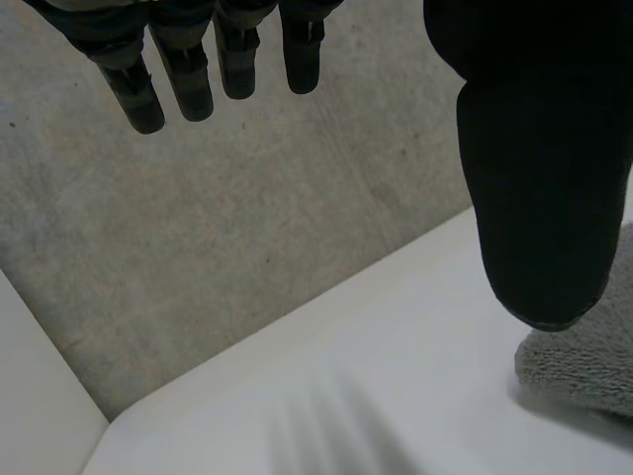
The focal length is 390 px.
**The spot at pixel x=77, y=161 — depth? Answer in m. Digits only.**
0.603

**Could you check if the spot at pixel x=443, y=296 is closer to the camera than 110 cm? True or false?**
true

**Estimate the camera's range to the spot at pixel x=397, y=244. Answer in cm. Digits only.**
71.9

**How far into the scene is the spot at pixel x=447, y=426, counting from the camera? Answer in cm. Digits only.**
27.6

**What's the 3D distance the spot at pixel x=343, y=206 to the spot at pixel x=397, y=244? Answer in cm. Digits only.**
12.5

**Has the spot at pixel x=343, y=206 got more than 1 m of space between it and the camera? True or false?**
false

